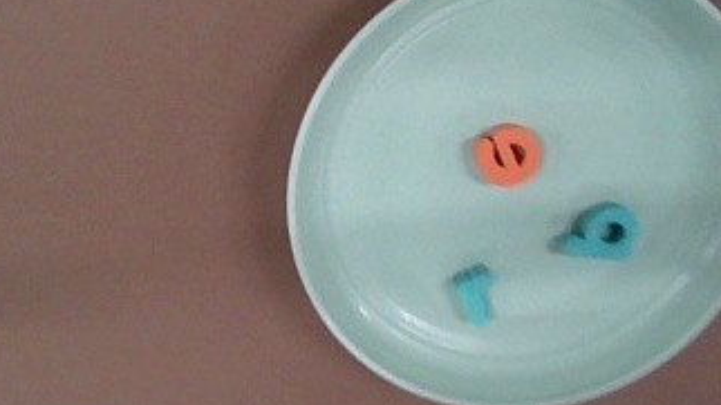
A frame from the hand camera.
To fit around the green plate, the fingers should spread 0.198m.
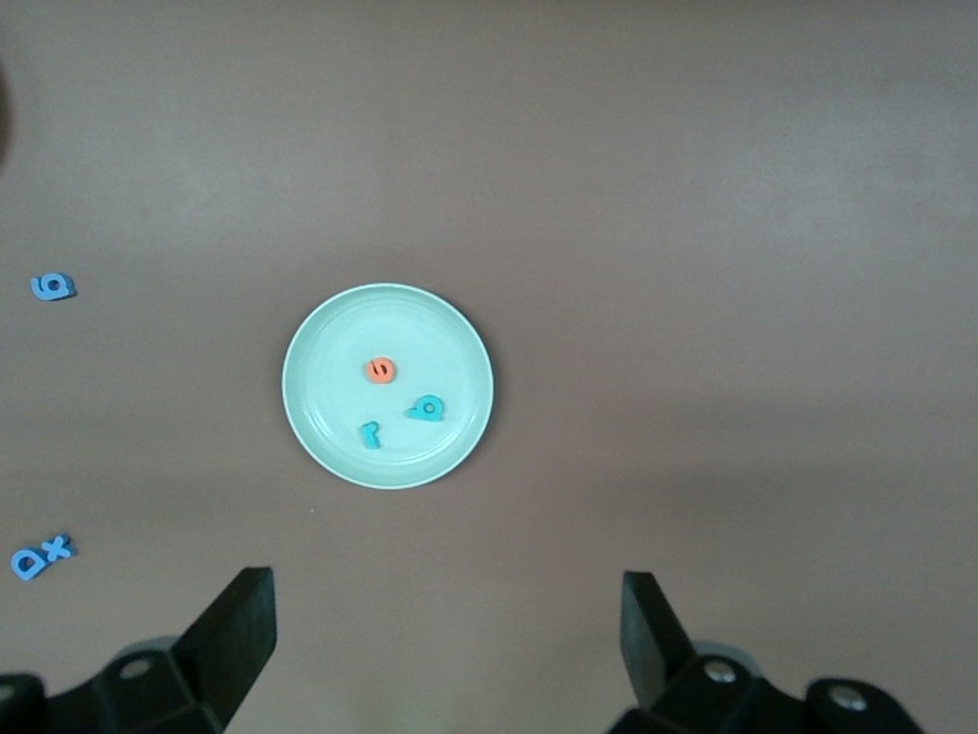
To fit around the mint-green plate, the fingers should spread 0.201m.
